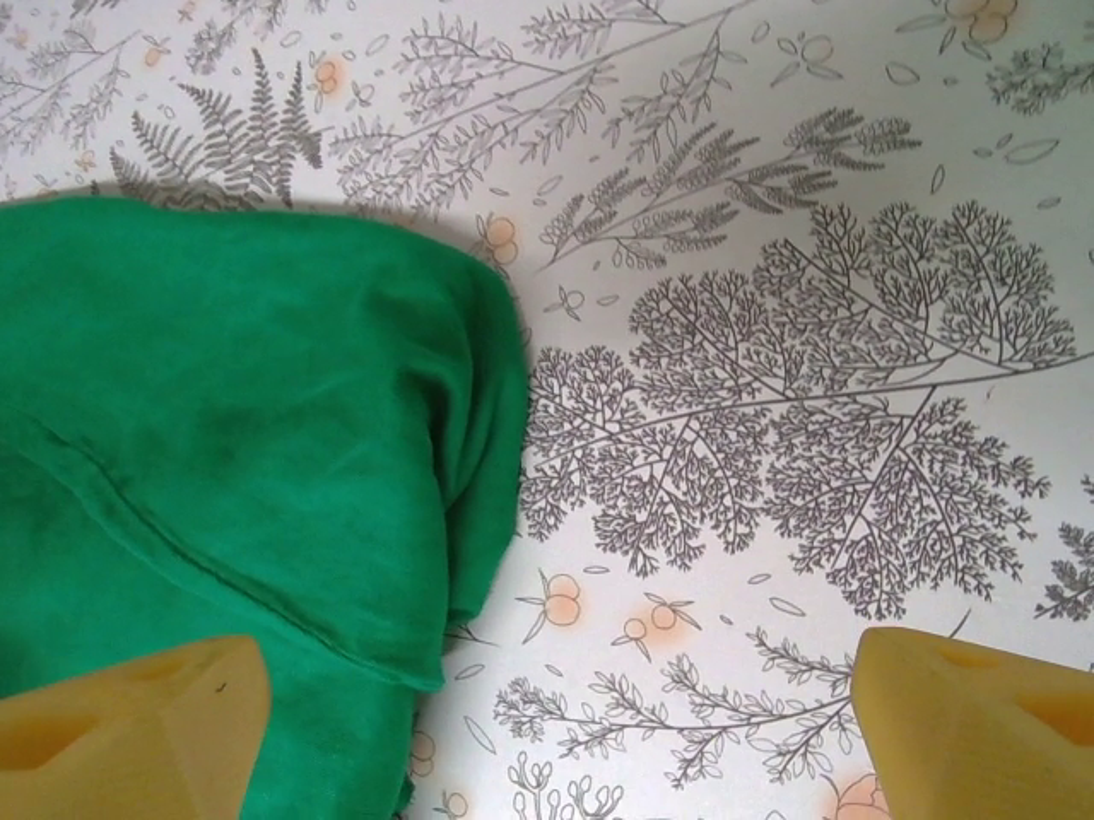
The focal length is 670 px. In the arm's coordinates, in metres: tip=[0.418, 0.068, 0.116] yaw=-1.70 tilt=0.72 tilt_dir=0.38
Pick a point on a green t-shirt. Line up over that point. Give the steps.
Green t-shirt: at (264, 410)
Where the gripper would land: (697, 595)
Offset right in the image ~ -0.125 m
Offset up in the image ~ 0.056 m
Image right, in the arm's axes = (cos(yaw), sin(yaw)) = (cos(-1.70), sin(-1.70)) = (-0.129, -0.992)
Image up, in the arm's axes = (-sin(yaw), cos(yaw)) = (0.992, -0.129)
Move = offset right * image right + offset up * image up = -0.125 * (-0.129, -0.992) + 0.056 * (0.992, -0.129) = (0.072, 0.117) m
Goal = tip + move = (0.418, 0.068) + (0.072, 0.117) = (0.490, 0.185) m
Length of the move = sqrt(0.072**2 + 0.117**2) = 0.137 m
Lined up to begin with (within 0.02 m)? 0.137 >= 0.02, so no
